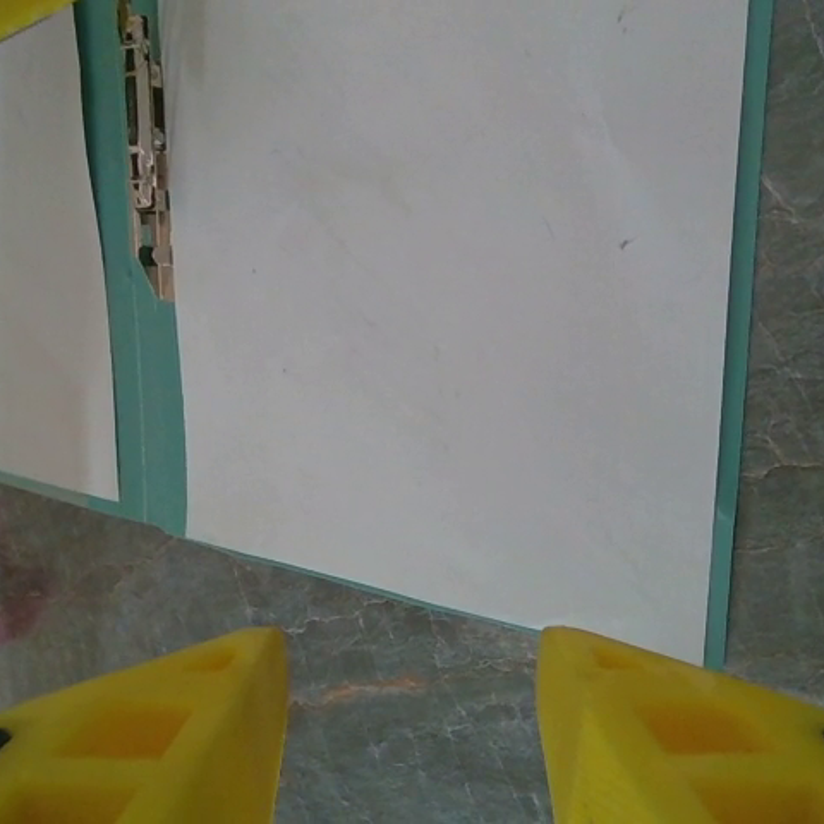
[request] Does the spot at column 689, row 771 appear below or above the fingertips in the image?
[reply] Below
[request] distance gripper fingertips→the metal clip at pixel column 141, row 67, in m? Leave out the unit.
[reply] 0.260
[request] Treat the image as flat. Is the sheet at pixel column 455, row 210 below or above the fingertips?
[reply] Above
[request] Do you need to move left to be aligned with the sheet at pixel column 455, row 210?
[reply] No
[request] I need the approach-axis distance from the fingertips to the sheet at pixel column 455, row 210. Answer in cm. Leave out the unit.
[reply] 14.5
